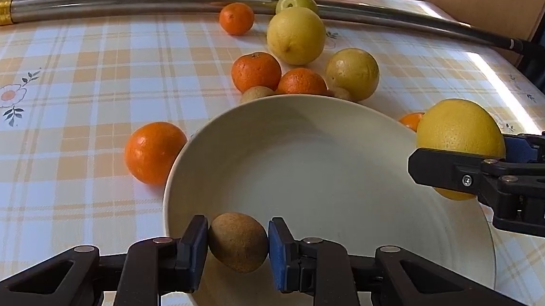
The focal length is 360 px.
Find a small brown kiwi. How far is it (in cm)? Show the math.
Location: (238, 239)
Opposite edges: (228, 267), (248, 216)
Span in pixels = √((248 − 228)² + (267 − 216)²) = 55 px
Physical span ≈ 2.1 cm
Depth = focal length × physical span / span in pixels = 360 × 2.1 / 55 = 13.7 cm
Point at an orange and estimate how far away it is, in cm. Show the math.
Location: (153, 147)
Opposite edges: (137, 179), (166, 122)
Span in pixels = √((166 − 137)² + (179 − 122)²) = 64 px
Physical span ≈ 3.6 cm
Depth = focal length × physical span / span in pixels = 360 × 3.6 / 64 = 20.2 cm
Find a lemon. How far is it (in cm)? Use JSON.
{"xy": [461, 126], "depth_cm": 16.2}
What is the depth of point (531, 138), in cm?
16.1
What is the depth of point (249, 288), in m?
0.164
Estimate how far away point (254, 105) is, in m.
0.233
